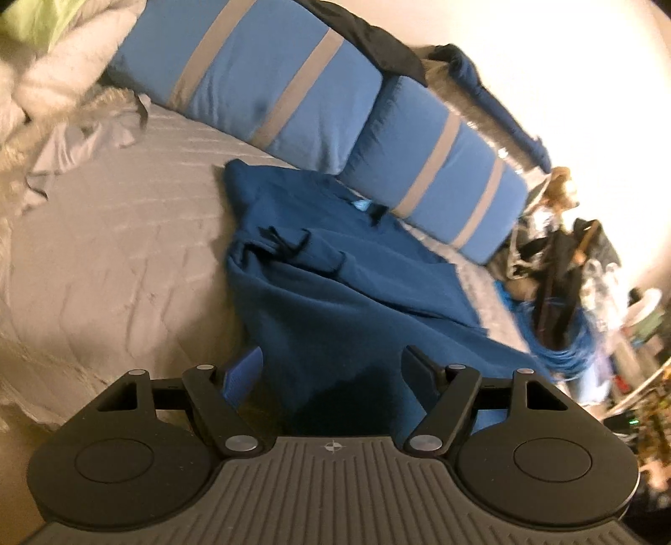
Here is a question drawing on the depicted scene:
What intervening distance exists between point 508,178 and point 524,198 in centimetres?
11.7

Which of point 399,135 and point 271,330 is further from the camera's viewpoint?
point 399,135

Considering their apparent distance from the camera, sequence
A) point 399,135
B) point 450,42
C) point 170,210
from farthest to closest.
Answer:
point 450,42 → point 399,135 → point 170,210

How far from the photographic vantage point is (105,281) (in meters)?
0.23

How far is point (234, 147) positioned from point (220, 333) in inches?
17.22

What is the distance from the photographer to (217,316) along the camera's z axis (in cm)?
28.2

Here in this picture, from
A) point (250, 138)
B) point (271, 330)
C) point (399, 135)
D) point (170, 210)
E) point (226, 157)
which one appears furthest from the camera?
point (399, 135)

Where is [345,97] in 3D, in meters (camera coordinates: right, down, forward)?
(0.027, -0.401, 0.597)

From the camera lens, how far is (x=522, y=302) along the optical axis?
855mm

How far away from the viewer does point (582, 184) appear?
1080mm

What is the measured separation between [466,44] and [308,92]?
2.262ft

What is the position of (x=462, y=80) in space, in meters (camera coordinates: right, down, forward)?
(0.352, -0.542, 0.663)

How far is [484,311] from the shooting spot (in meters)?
0.70

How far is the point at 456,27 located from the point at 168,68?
35.62 inches

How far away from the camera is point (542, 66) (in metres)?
0.77

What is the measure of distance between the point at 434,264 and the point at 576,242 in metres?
0.73

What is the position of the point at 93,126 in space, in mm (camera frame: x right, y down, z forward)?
(-328, -212, 293)

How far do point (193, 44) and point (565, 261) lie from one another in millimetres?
1222

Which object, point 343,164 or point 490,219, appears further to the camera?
point 490,219

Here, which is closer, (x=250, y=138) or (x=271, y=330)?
(x=271, y=330)

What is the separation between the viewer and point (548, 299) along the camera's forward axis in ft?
2.65

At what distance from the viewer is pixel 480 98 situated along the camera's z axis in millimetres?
700

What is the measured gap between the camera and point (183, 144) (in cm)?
46.5
